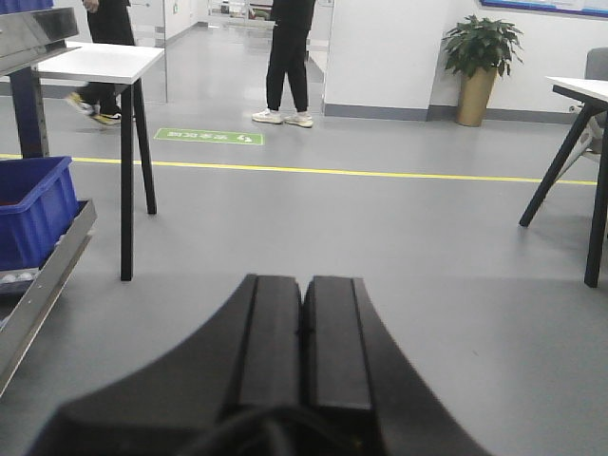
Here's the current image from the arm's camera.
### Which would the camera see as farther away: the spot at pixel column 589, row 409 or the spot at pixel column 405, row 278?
the spot at pixel column 405, row 278

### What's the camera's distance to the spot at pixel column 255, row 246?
2.00 m

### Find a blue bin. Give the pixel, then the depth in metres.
column 33, row 203, 1.14 m

